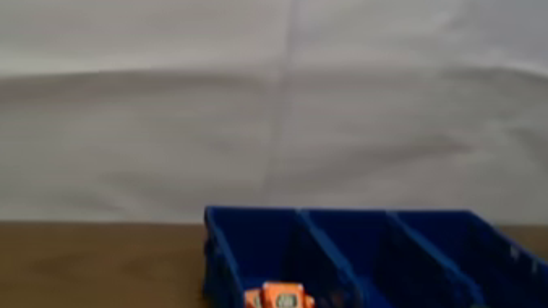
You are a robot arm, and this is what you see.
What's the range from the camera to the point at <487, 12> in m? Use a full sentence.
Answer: Measured from the camera, the point at <487, 12> is 0.688 m away.
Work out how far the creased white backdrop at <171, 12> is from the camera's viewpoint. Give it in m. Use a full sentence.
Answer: From where the picture was taken, the creased white backdrop at <171, 12> is about 0.566 m away.
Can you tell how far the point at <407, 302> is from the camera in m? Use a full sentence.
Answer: The depth of the point at <407, 302> is 0.526 m.
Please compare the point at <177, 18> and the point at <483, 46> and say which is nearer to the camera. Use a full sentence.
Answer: Between the point at <483, 46> and the point at <177, 18>, the nearer to the camera turns out to be the point at <177, 18>.
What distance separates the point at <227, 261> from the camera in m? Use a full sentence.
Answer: The camera is separated from the point at <227, 261> by 0.426 m.
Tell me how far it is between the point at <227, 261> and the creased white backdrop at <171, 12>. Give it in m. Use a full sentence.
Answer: A string stretched from the point at <227, 261> to the creased white backdrop at <171, 12> would measure 0.290 m.
